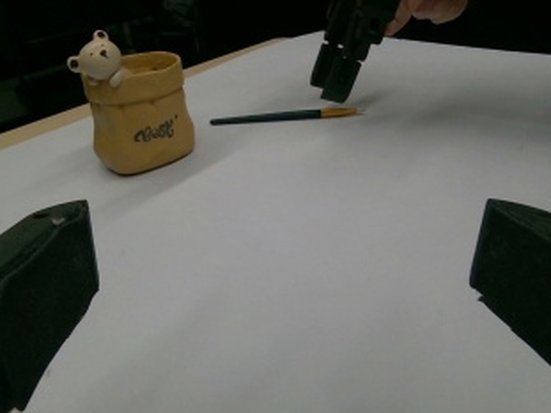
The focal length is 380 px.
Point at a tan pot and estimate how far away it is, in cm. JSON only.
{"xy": [142, 133], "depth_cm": 29.4}
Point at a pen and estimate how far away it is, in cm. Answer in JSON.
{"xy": [330, 112], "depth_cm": 38.1}
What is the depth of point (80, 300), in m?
0.084
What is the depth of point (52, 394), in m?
0.163
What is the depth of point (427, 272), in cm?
20.8
